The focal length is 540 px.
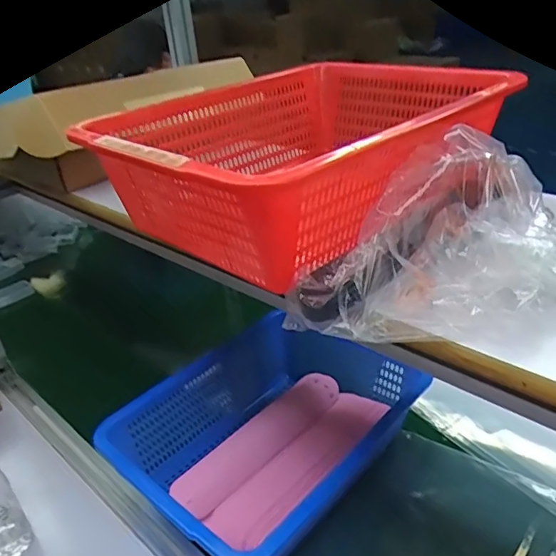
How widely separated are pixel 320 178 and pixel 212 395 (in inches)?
20.51

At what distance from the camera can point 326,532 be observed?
680 millimetres

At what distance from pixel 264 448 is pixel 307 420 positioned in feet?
0.255

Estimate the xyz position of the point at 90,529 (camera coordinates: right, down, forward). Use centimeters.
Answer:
(-37.5, 50.6, 107.8)

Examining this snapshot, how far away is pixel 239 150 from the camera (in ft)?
2.200

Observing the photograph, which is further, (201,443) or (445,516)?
(201,443)

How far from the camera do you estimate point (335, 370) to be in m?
0.995

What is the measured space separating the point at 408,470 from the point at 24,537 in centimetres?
50.4

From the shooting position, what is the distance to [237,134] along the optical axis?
670 millimetres

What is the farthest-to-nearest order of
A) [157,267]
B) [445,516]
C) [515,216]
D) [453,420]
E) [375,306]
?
[157,267] → [453,420] → [445,516] → [515,216] → [375,306]

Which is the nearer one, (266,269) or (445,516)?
(266,269)

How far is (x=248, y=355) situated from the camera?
86.6cm

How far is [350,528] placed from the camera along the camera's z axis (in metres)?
0.683

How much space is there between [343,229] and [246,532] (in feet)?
1.280

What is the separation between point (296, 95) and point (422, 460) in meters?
0.533

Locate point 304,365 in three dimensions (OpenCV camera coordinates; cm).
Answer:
(4.6, 15.5, 95.2)

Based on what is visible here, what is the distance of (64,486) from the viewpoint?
1017 millimetres

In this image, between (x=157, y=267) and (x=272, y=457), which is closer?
(x=272, y=457)

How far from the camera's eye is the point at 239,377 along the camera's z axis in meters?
0.862

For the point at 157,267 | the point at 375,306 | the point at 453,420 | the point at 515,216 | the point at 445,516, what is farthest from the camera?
the point at 157,267

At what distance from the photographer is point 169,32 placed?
3.617 feet

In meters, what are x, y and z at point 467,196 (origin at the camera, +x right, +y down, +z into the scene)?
(0.149, -0.064, 0.422)

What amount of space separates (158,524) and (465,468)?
0.428m
